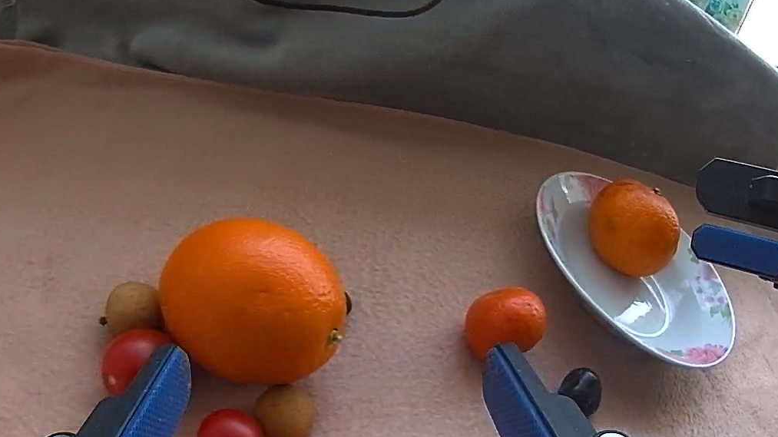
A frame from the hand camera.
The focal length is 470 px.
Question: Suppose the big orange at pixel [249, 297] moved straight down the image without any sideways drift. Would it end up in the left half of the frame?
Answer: Yes

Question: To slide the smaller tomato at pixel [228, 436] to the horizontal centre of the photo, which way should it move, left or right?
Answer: Right

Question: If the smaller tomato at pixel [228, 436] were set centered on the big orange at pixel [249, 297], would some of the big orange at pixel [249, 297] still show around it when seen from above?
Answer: Yes

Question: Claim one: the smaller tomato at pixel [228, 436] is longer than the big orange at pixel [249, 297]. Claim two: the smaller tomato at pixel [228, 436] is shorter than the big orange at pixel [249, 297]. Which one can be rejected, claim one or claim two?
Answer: Claim one

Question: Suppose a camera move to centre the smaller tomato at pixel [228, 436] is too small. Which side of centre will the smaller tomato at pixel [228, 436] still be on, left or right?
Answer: Left

